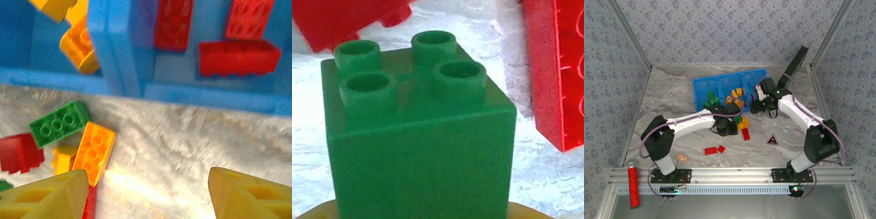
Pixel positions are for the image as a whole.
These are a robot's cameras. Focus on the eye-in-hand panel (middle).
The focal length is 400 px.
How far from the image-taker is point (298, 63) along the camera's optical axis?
0.130 meters

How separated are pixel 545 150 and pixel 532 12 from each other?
0.069 metres

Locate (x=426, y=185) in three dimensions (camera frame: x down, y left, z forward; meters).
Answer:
(0.013, 0.002, 0.069)

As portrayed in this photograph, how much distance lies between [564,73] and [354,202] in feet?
0.333

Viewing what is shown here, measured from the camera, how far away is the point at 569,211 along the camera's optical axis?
0.681 feet

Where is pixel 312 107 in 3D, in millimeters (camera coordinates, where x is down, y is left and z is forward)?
(-1, 44, 139)

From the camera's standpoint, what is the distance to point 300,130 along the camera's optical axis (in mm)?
142

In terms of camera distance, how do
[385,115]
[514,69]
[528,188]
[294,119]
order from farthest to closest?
[528,188], [514,69], [294,119], [385,115]

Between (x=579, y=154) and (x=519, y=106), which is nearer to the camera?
(x=519, y=106)

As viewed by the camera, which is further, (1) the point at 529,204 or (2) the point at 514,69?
(1) the point at 529,204

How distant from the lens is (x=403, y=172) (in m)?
0.066

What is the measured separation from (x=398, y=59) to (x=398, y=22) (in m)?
0.028

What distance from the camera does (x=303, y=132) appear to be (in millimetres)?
142

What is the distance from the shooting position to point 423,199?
0.070m

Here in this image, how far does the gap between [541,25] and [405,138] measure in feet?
0.301

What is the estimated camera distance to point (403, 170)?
66 millimetres

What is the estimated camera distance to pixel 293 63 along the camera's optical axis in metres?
0.130

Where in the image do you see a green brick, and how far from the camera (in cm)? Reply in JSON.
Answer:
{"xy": [416, 149], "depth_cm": 6.5}
